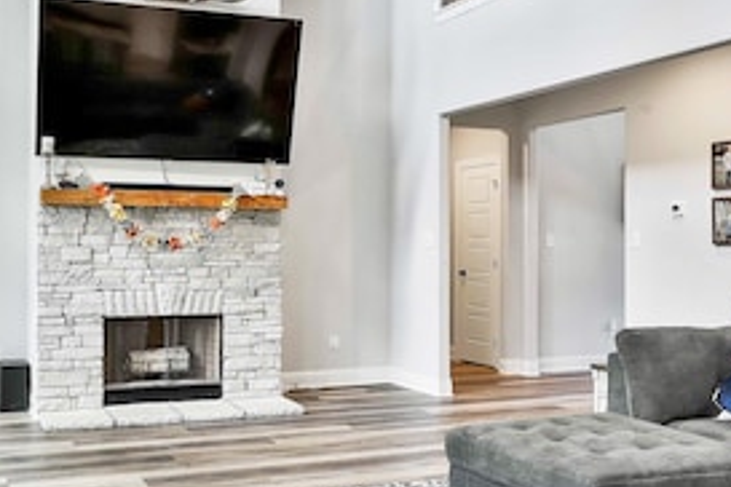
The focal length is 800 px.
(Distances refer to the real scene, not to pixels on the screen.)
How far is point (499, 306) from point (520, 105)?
1889mm

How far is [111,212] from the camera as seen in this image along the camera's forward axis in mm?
5333

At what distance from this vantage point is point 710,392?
149 inches

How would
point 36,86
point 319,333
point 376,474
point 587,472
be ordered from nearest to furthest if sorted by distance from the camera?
point 587,472
point 376,474
point 36,86
point 319,333

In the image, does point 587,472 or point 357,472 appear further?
point 357,472

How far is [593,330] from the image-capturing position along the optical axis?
26.6ft

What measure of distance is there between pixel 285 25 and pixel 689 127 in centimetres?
298

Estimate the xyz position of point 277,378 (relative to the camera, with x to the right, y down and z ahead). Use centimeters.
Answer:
(-69, 102, 594)

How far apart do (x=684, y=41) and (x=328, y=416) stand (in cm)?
317

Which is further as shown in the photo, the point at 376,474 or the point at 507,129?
the point at 507,129

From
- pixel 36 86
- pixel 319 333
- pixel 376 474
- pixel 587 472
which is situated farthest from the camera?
pixel 319 333

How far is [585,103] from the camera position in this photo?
6977 millimetres

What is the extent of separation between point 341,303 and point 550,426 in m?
3.74

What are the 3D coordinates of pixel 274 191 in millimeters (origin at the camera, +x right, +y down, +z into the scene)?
(-707, -391, 5945)

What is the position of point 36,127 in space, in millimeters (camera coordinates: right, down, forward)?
(-2252, -796, 5184)

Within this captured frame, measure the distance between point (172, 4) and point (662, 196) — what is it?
3838 millimetres

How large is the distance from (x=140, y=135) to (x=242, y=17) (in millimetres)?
1122

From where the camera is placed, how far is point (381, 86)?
706 cm

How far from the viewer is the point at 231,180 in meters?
5.90

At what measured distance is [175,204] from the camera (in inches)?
220

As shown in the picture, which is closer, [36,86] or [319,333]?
[36,86]

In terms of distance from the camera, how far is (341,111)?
6.91 metres

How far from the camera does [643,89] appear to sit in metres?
6.41
